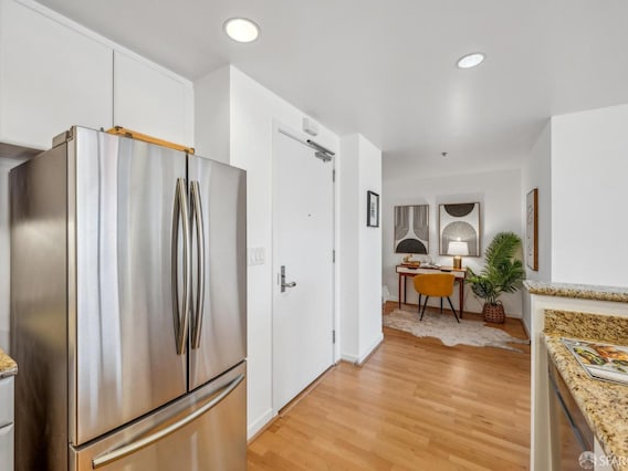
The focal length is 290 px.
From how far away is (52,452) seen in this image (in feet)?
3.10

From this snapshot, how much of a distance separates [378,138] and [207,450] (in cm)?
300

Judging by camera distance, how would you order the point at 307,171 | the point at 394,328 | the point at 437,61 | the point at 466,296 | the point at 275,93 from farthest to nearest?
the point at 466,296 → the point at 394,328 → the point at 307,171 → the point at 275,93 → the point at 437,61

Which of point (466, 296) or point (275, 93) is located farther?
point (466, 296)

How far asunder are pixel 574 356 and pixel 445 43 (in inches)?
61.1

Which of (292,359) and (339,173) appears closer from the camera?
(292,359)

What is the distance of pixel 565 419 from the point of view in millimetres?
1095

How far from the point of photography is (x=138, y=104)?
153 centimetres

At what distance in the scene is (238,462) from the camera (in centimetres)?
140

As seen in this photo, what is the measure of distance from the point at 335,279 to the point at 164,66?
2260 mm

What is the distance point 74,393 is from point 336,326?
2.40 metres

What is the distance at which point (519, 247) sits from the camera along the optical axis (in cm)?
454

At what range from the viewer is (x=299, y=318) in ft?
7.77

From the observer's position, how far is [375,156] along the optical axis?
11.3 feet

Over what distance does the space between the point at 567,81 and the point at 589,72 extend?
0.11 meters

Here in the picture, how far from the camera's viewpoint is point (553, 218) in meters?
2.57

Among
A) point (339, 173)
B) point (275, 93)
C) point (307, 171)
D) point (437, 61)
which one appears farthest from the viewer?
point (339, 173)

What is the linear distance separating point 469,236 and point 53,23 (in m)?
5.35

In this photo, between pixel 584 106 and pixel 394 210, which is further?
pixel 394 210

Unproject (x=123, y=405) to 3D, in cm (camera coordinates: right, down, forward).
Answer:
(-66, 58, 96)

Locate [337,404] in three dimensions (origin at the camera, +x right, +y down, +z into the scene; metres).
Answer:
(0.18, 1.32, 2.28)

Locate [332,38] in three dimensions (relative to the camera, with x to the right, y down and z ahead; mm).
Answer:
(90, -1026, 1511)

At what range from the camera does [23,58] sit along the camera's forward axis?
1.13 m
